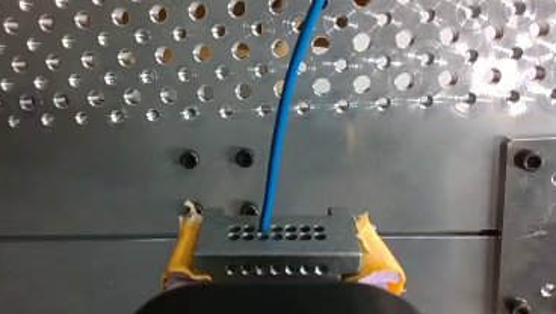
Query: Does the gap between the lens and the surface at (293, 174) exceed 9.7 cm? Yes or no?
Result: yes
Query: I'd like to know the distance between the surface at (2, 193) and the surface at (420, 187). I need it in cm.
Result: 23.5 cm
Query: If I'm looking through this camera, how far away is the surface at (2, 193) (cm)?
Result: 26.2 cm
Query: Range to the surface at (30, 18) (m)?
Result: 0.237 m
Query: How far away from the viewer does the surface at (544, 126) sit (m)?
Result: 0.223 m
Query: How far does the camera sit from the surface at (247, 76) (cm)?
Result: 23.2 cm
